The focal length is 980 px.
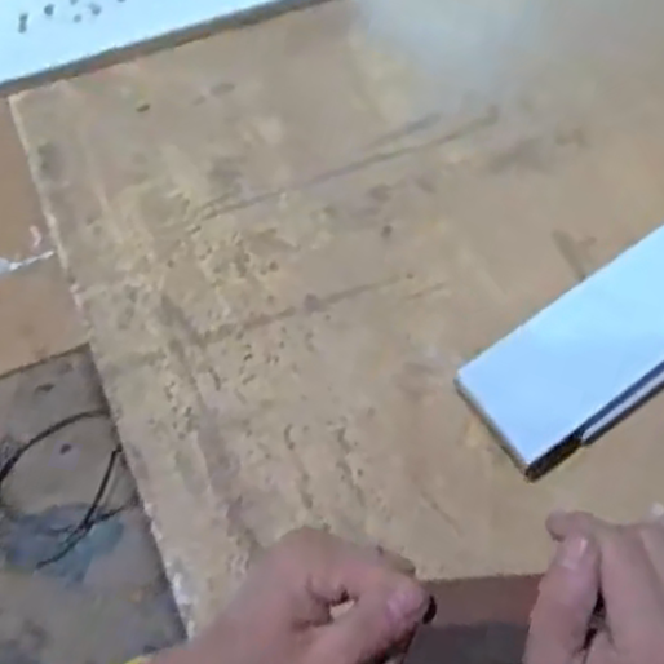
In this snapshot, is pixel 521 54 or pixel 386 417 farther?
pixel 521 54

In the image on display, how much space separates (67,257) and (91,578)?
2.754 ft

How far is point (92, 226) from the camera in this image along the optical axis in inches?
33.76

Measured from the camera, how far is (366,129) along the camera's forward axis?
2.938 feet

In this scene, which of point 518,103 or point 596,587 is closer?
point 596,587

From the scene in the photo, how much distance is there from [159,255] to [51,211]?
103 millimetres

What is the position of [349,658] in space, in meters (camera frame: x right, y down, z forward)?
(0.008, 0.142, 0.440)

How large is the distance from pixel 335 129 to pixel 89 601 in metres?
0.950

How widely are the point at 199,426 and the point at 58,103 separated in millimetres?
343

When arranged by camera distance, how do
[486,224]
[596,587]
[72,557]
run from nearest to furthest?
1. [596,587]
2. [486,224]
3. [72,557]

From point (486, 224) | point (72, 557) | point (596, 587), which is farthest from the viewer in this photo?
point (72, 557)

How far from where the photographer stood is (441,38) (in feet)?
3.043

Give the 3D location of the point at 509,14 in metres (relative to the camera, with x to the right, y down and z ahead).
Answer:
(0.177, -0.317, 0.943)

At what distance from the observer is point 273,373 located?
806 mm

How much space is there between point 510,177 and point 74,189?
390 millimetres

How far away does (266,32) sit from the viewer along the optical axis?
93.5 centimetres

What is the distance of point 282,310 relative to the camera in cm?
83.7

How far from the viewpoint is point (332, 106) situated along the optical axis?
906 millimetres

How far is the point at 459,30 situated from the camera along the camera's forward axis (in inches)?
36.71

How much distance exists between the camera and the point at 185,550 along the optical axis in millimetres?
752

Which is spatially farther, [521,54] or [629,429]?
[521,54]

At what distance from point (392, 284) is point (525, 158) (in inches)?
7.06

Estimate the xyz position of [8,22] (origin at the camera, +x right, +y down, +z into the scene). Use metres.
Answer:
(-0.305, -0.293, 0.924)
